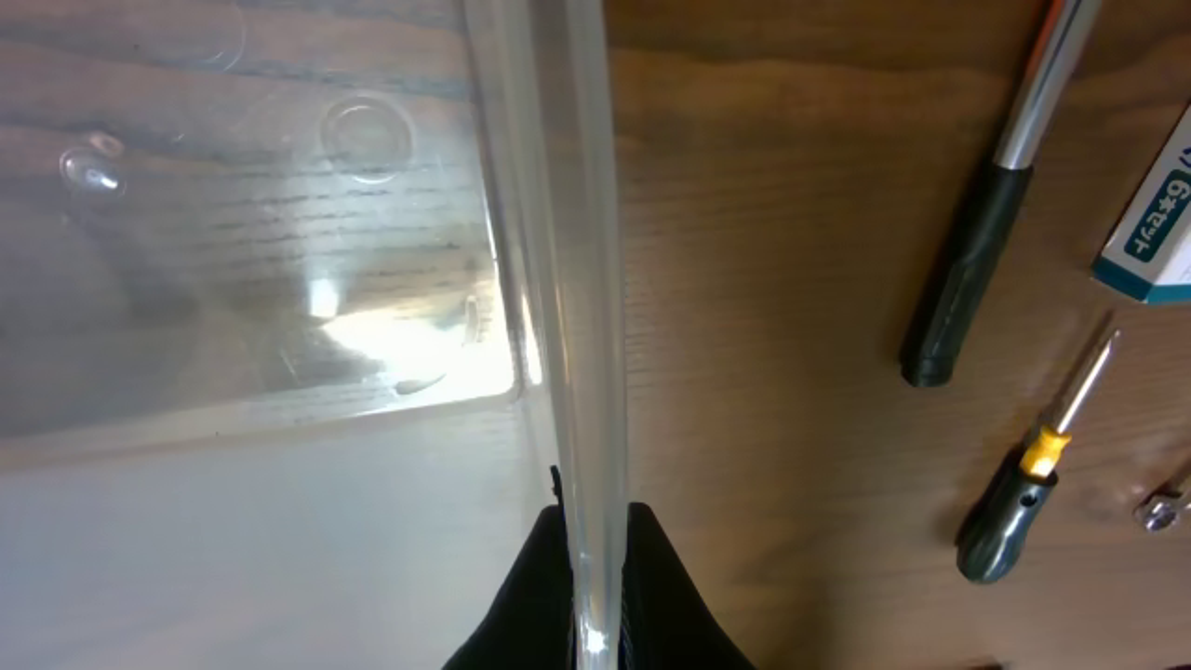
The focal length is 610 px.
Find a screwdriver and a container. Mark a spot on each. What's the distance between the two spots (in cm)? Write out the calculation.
Screwdriver: pixel (961, 276), depth ≈ 18.5 cm
Container: pixel (311, 356), depth ≈ 17.6 cm
Offset across the image ≈ 19.8 cm
Depth offset = 18.5 - 17.6 = 0.9 cm
Total distance = sqrt(offset across the image^2 + depth offset^2) = sqrt(19.8^2 + 0.9^2) = 19.8 cm
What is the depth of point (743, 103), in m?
0.153
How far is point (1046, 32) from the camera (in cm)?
14.8
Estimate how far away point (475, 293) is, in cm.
17.3
